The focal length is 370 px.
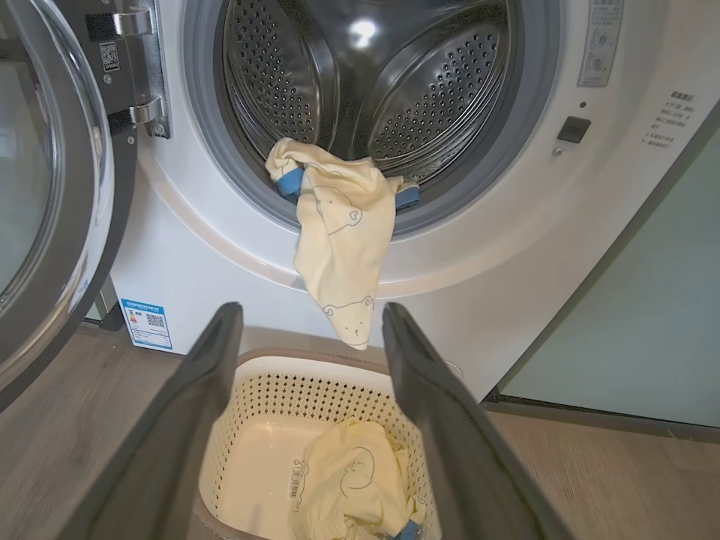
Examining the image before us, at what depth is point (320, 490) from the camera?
1.562ft

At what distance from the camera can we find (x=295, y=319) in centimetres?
52.6

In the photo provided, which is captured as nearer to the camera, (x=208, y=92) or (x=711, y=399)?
(x=208, y=92)

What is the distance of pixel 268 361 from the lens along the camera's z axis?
19.99 inches

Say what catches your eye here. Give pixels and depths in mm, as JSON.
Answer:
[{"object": "door", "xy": [96, 226], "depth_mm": 228}, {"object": "barcode label", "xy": [295, 481], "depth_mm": 520}, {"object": "small white qr sticker", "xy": [109, 56], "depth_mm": 261}, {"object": "basket", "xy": [317, 389], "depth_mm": 554}]

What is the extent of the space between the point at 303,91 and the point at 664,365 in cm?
69.8

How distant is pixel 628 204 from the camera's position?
0.385m

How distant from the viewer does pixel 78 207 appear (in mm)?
235

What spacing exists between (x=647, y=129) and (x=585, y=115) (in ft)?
0.166

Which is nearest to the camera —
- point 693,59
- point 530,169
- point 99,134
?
point 99,134

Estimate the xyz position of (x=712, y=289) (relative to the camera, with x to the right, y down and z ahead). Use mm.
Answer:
(410, 23, 458)

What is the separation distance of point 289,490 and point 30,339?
0.417 m

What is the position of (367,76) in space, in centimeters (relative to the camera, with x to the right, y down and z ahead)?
(1.3, -33.8, 63.6)

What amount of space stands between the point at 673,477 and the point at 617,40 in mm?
746

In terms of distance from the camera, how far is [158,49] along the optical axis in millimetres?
308

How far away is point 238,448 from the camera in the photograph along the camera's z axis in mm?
532

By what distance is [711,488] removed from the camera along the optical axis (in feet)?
2.226

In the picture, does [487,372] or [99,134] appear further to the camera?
[487,372]
